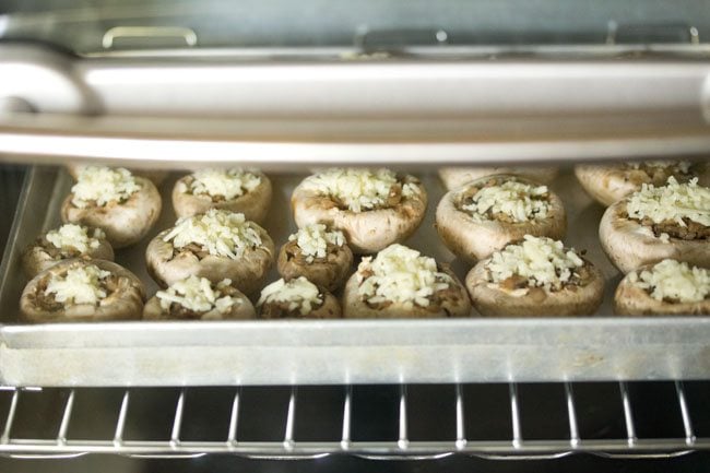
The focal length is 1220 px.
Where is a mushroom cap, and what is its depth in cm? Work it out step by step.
Position in the image: (534, 297)
Edge pixels: (469, 293), (601, 299)
Span in pixels = √((601 − 469)² + (299 − 293)²) = 132 px
True span ≈ 5.0 cm
Distance from the camera = focal length × true span ÷ span in pixels = 1220 × 5.0 ÷ 132 = 46.2 cm
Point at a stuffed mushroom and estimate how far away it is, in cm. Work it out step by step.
Position in the image: (535, 281)
Edge pixels: (465, 281), (603, 282)
Span in pixels = √((603 − 465)² + (282 − 281)²) = 138 px
True span ≈ 5.3 cm
Distance from the camera = focal length × true span ÷ span in pixels = 1220 × 5.3 ÷ 138 = 46.9 cm
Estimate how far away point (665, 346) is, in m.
0.441
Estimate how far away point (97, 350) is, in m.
0.442
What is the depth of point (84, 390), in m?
0.472
